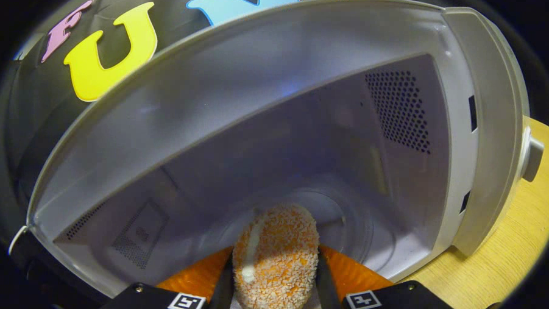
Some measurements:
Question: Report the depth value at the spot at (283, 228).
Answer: 12.3 centimetres

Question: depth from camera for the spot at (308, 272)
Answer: 9.9 centimetres

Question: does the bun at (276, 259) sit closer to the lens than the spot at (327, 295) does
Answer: No

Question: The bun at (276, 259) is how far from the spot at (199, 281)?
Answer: 5.0 centimetres

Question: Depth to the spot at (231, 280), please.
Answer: 9.7 centimetres

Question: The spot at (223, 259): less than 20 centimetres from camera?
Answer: Yes

